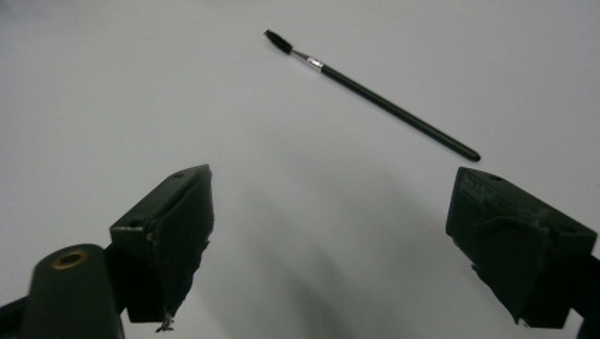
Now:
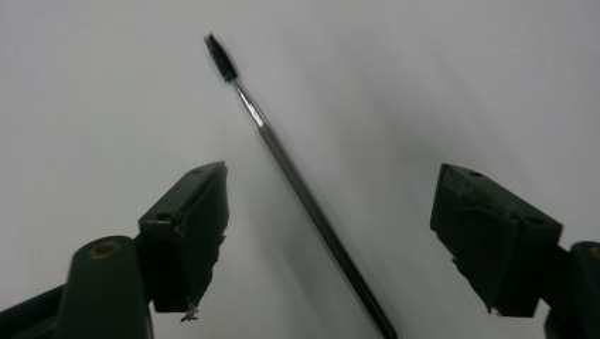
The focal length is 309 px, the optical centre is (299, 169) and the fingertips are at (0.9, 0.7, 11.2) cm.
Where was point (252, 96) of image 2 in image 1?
[308, 54]
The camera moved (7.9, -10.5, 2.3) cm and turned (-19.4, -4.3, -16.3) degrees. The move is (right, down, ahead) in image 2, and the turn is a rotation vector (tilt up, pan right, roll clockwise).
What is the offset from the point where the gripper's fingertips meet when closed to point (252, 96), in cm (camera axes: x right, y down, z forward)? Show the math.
In image 1: (308, 54)
Lens distortion: small
Without the rotation = (308, 54) rotated by (19.4, 4.3, 16.3) degrees = (392, -76)
Disparity in y = -76 − 96 = -172 px
Pixels from centre = -76 − 169 = -245 px
Depth = (focal length × move down − pixels from centre × move ahead) / disparity = (309 × (-10.5) − (-245) × 2.3) / (-172) = (-3244.5 − (-563.5)) / (-172) = -2681 / (-172) = 15.6 cm
Right of the camera = (x − centre x) × depth / focal length = (252 − 299) × 15.6 / 309 = -2.4 cm
Down from the camera = (y − centre y) × depth / focal length = (96 − 169) × 15.6 / 309 = -3.7 cm
From the fingertips = (right, down, depth) − fingertips = (-2.4, -3.7, 15.6) − (0.9, 0.7, 11.2) = (-3.3, -4.4, 4.4) cm
If I closed now, would that point be between the fingertips? no
